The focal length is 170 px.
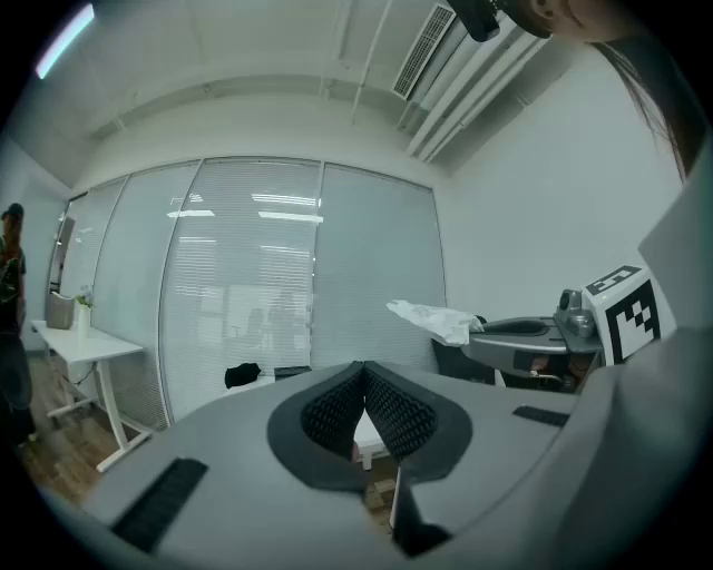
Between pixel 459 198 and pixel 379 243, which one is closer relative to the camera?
pixel 379 243

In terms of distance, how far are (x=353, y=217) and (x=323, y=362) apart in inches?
41.38

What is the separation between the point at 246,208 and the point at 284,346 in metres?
0.988

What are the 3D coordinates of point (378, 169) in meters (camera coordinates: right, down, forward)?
(0.180, -1.051, 1.380)

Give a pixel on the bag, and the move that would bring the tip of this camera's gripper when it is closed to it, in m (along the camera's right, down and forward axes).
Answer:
(437, 322), offset (0.059, -0.020, 0.025)

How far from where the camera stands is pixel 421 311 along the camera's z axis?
155 mm

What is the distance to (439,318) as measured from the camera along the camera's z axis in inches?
5.40

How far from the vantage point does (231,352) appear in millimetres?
848

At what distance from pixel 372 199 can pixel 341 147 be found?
641 mm

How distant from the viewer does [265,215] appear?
1.046 metres

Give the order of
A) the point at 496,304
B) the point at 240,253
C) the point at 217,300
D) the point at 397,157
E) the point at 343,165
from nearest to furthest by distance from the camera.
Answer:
the point at 217,300
the point at 240,253
the point at 496,304
the point at 343,165
the point at 397,157

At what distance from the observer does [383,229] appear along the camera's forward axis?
129.1 centimetres

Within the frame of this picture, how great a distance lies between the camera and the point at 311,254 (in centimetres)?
109.4

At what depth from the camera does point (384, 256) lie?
1252 mm

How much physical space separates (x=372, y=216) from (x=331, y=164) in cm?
60.4

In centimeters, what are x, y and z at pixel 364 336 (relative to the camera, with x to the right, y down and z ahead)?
(4.2, 36.5, 110.7)

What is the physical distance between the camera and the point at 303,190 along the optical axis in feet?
3.794

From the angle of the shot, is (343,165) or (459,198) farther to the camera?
(459,198)
